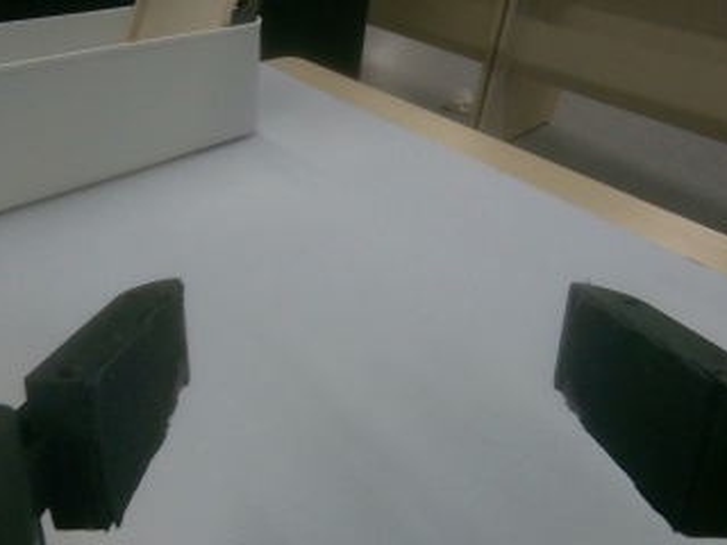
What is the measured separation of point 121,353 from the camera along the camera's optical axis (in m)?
0.068

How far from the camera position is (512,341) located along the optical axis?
0.895 feet

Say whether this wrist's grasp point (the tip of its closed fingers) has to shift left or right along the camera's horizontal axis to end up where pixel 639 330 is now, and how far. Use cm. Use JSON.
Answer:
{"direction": "right", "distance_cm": 4.3}

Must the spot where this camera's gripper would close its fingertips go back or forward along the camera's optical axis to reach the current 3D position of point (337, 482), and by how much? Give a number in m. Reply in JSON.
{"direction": "forward", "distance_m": 0.090}

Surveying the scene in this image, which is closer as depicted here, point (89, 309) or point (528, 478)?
point (528, 478)

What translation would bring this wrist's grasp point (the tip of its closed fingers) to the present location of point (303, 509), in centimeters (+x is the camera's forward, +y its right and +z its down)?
(8.0, -2.4, 8.7)

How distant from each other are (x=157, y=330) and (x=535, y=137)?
2275 millimetres

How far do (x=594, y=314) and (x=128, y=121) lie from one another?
13.65 inches

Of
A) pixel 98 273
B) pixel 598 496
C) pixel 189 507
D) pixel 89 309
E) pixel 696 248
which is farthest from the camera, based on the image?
pixel 696 248

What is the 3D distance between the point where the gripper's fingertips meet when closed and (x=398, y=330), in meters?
0.162

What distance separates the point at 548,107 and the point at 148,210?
7.124 ft

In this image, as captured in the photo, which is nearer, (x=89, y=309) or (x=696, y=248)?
(x=89, y=309)

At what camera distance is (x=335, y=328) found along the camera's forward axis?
26.8 centimetres

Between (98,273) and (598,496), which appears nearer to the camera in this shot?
(598,496)

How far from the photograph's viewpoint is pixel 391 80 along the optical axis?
8.019 ft

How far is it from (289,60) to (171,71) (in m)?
0.367

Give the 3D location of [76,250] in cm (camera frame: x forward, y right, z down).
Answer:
(29.6, -18.1, -1.4)

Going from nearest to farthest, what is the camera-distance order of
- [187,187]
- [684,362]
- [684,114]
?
[684,362], [187,187], [684,114]

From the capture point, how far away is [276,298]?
0.279 metres

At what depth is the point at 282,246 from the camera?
0.317 metres

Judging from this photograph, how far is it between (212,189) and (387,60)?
8.383 feet

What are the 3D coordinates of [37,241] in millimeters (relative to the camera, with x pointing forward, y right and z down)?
(299, -208, -20)

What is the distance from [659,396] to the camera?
0.252 feet

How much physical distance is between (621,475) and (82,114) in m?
0.369

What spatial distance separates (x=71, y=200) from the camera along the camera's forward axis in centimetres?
33.6

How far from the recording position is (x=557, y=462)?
0.220 m

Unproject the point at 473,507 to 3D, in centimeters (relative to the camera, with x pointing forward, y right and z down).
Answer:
(20.1, 4.4, 9.4)
